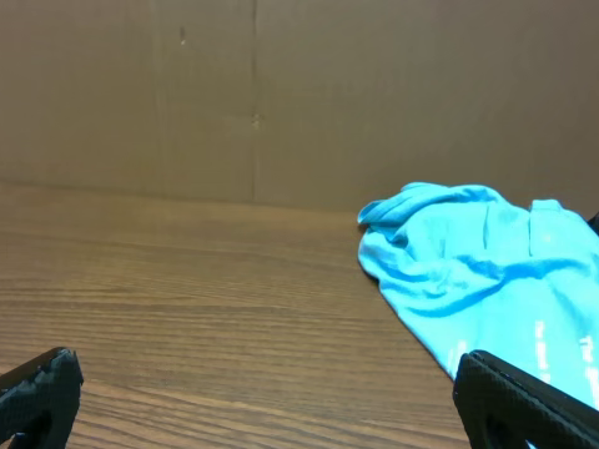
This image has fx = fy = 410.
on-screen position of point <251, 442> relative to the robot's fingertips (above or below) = below
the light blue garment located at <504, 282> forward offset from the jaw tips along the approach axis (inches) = 10.1
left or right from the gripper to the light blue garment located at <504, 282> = right
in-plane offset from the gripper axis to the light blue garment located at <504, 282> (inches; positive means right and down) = (8.9, 5.5)
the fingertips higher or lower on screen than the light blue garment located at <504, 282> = lower
